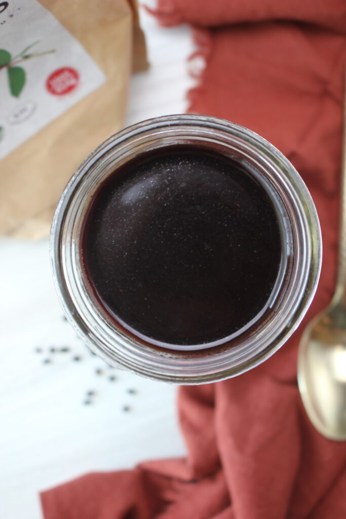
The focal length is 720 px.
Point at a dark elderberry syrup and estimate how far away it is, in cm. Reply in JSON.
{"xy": [181, 246], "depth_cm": 22.9}
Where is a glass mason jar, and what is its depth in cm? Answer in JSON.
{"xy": [287, 279], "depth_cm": 23.3}
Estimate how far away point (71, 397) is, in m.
0.287
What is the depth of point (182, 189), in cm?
23.0
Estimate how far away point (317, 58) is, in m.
0.277
